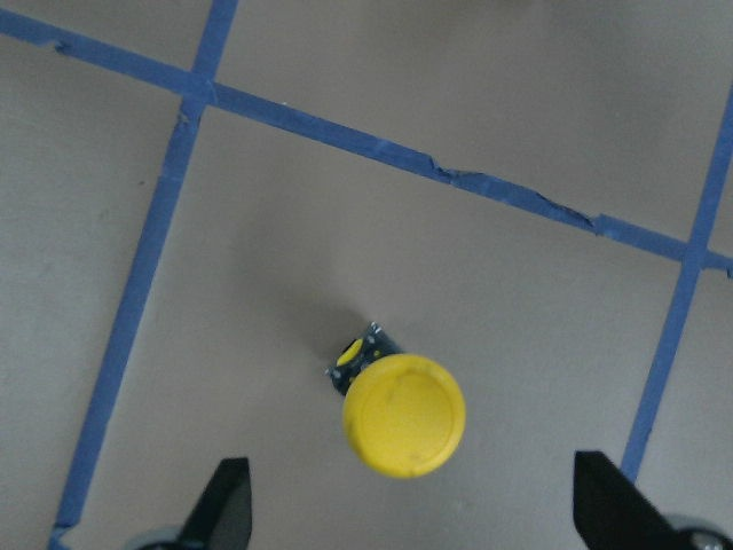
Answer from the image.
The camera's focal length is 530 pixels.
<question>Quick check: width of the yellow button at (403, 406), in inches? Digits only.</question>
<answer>1.6</answer>
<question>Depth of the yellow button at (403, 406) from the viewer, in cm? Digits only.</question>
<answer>16.7</answer>
